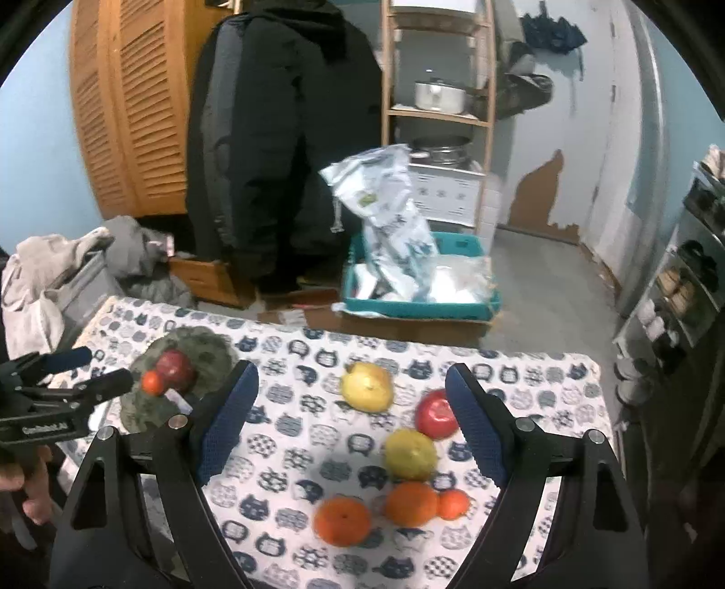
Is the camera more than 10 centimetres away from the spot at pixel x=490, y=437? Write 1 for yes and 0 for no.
0
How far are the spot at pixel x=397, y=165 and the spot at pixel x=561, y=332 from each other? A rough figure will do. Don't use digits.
Ninety-five centimetres
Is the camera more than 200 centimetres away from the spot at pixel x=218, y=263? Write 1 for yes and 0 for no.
0
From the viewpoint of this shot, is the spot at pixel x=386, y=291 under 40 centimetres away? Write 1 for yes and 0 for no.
0
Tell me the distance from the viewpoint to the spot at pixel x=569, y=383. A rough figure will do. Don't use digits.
Thirty-six centimetres
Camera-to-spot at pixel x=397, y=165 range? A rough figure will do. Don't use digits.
Sixty-one centimetres
